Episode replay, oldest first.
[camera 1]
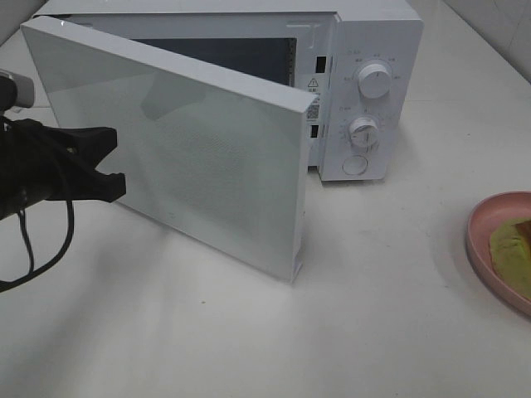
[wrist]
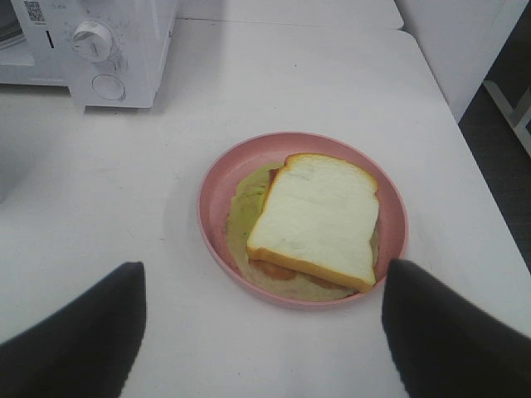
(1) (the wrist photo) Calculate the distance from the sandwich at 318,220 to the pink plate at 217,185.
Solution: I get 4.8 inches.
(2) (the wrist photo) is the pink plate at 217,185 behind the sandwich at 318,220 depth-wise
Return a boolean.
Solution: True
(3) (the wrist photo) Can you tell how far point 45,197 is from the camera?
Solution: 17.1 inches from the camera.
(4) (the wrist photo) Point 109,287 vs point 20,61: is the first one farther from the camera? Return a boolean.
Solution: False
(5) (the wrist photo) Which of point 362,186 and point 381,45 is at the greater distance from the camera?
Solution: Point 381,45 lies farther out.
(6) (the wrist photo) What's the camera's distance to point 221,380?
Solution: I'd estimate 13.1 inches.
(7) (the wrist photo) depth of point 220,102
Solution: The camera is 21.7 inches from point 220,102.
